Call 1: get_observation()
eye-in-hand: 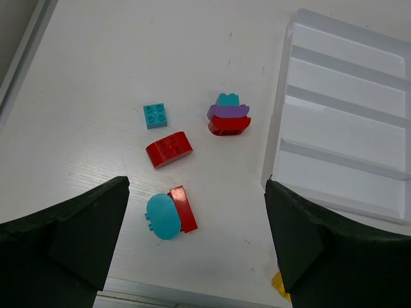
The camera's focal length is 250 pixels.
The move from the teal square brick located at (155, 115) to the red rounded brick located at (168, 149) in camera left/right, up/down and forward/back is 24mm to the right, 51mm down and 25mm back.
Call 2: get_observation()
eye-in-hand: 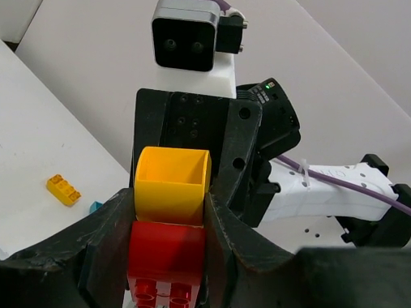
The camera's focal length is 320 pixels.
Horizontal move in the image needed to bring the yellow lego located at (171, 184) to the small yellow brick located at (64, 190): left.
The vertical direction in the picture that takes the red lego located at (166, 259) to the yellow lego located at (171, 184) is up.
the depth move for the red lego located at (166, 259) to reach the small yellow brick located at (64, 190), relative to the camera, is farther
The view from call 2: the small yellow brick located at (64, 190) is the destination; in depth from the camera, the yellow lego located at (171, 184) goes farther
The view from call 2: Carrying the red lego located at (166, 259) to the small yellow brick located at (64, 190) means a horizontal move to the left in the frame.
